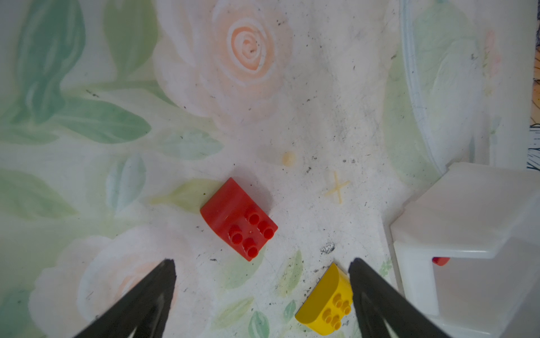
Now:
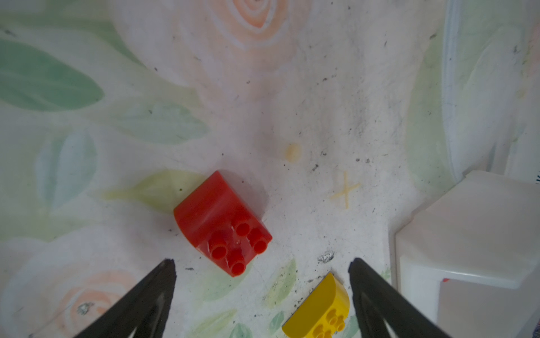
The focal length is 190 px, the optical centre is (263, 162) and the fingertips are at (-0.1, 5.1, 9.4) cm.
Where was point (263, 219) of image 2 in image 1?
[270, 215]
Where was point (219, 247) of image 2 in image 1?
[237, 234]
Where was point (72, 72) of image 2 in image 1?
[131, 116]
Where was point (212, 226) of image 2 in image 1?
[230, 221]
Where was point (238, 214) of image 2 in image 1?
[249, 209]
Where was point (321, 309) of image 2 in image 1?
[328, 296]
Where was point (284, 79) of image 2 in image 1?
[276, 104]
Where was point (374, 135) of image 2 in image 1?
[355, 139]
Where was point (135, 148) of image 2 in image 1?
[171, 164]
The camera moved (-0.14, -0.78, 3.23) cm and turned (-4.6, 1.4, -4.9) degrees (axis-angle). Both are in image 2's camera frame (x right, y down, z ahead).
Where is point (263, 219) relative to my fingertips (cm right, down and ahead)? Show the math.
Match in image 1: (270, 215)
Lens distortion: small
Corrected for the turn = (270, 215) rotated by (4.6, -1.4, 4.9) degrees = (261, 199)
Shift in y = 199 - 219 = -20 px
Pixels from centre = 199 - 162 = 37 px
Depth = (focal length · move down - pixels from centre · move ahead) / shift = (190 · (-0.78) - 37 · 3.23) / (-20) = (-148.2 - 119.51) / (-20) = -267.71 / (-20) = 13.4 cm
Right of the camera ≈ 0.0 cm
Down from the camera ≈ 3.7 cm
Offset = (right, down, depth) - fingertips = (0.0, 3.7, 13.4) - (-0.1, 5.1, 9.4) = (0.1, -1.4, 4.0) cm
Between the fingers? no
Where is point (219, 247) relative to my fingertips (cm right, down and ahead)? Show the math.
Match in image 1: (237, 234)
Lens distortion: small
Corrected for the turn = (237, 234) rotated by (4.6, -1.4, 4.9) degrees = (228, 215)
Shift in y = 215 - 247 = -32 px
Pixels from centre = 215 - 162 = 53 px
Depth = (focal length · move down - pixels from centre · move ahead) / shift = (190 · (-0.78) - 53 · 3.23) / (-32) = (-148.2 - 171.19) / (-32) = -319.39 / (-32) = 10.0 cm
Right of the camera ≈ -2.3 cm
Down from the camera ≈ 4.2 cm
Offset = (right, down, depth) - fingertips = (-2.3, 4.2, 10.0) - (-0.1, 5.1, 9.4) = (-2.2, -0.9, 0.6) cm
Between the fingers? maybe
